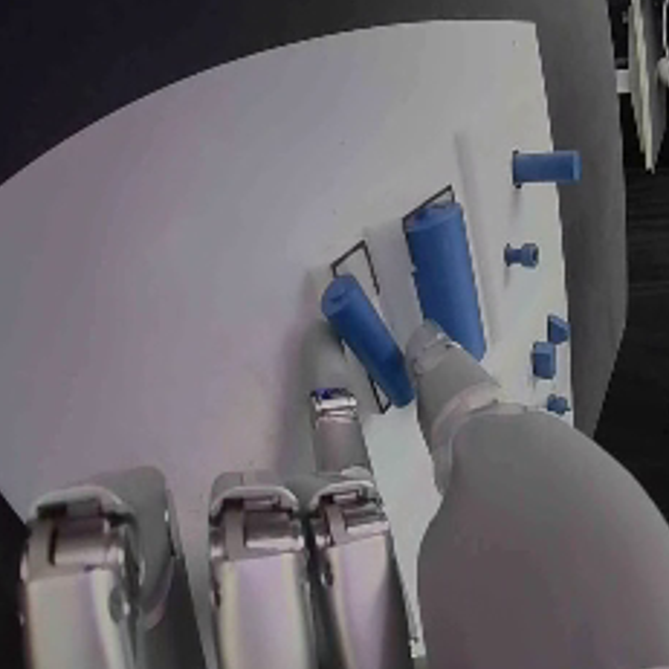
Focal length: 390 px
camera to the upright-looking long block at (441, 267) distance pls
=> I'd say 15.8 cm.
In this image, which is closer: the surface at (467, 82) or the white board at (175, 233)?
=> I'd say the white board at (175, 233).
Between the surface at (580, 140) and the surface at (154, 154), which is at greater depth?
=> That's the surface at (580, 140).
